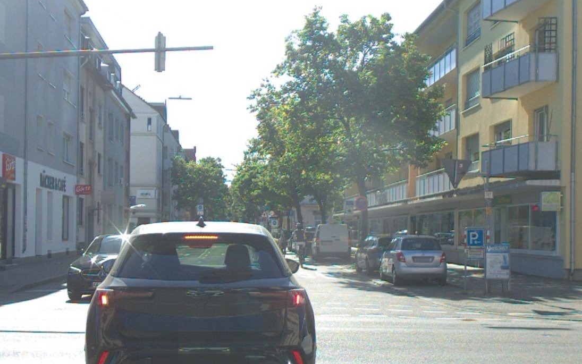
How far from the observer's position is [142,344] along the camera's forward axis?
605cm

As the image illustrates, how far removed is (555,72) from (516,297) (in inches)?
405

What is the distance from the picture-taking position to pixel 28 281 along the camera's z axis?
24795 mm

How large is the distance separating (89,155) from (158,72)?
27433mm

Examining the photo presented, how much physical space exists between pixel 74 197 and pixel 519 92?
72.9 feet

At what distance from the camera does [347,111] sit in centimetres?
3412

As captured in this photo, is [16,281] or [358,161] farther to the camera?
[358,161]

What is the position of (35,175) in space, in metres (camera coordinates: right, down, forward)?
(-10.13, -0.25, 33.49)

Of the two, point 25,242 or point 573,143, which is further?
point 25,242

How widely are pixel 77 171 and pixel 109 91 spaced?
11.8 meters

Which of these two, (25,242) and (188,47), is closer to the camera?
(188,47)

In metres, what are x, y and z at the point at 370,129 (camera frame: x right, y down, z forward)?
(3.41, -2.15, 37.77)

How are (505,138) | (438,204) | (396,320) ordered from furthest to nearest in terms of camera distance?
(438,204)
(505,138)
(396,320)

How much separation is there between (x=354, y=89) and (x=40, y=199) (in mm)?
13588

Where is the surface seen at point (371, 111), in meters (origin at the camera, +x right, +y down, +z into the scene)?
(3.09, -2.58, 33.50)

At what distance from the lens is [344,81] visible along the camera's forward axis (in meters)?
34.9

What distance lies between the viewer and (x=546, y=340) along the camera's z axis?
12.0 m

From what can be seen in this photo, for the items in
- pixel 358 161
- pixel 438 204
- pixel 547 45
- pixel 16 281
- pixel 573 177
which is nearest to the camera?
pixel 16 281

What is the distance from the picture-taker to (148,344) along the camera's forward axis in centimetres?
610

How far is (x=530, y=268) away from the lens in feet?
103

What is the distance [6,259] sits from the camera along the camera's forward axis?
97.8ft

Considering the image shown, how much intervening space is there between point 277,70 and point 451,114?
9.80 metres

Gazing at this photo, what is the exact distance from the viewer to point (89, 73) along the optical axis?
47052 millimetres
